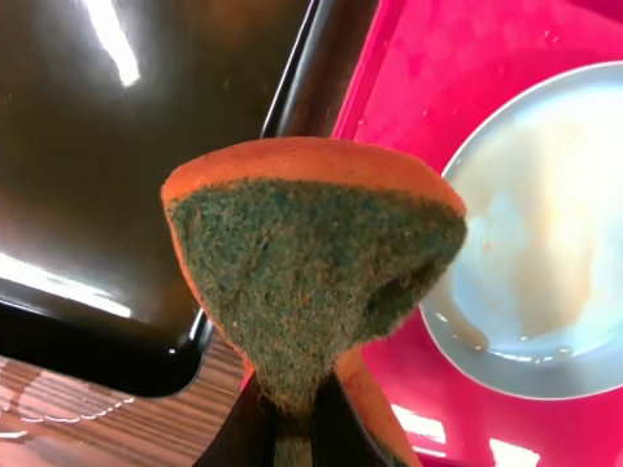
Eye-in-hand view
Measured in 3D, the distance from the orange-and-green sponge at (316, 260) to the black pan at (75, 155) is 7.4 inches.
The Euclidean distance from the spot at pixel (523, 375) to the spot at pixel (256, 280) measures 9.9 inches.
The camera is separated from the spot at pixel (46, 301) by 9.2 inches.
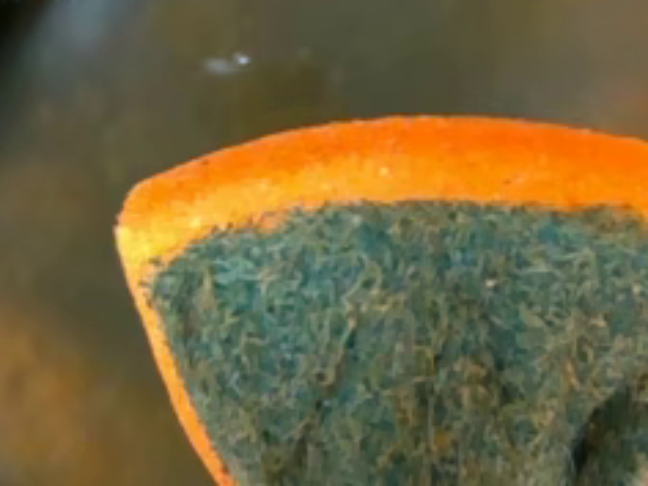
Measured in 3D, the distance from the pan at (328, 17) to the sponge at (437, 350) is 6.3 inches.
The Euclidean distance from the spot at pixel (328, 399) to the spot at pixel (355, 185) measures 0.7 inches.
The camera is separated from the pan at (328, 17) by 8.8 inches.
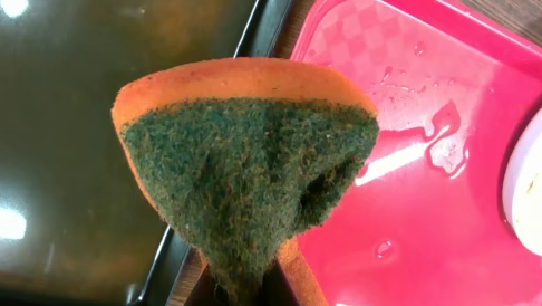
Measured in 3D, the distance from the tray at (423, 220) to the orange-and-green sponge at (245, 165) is 10.2 inches.
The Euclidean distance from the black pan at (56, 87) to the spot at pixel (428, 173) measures 10.2 inches.
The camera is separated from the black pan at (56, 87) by 7.3 inches.
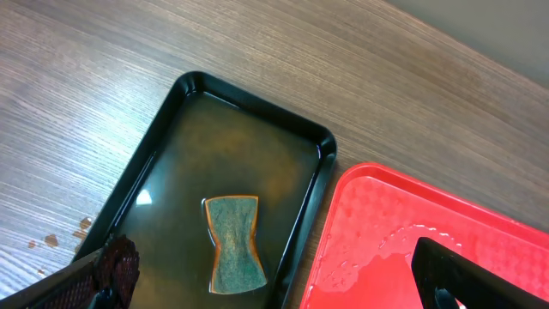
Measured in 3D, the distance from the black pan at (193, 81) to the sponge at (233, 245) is 7.3 inches.
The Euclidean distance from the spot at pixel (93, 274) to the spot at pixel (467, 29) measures 20.5 inches.
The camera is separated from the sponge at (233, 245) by 10.7 inches.
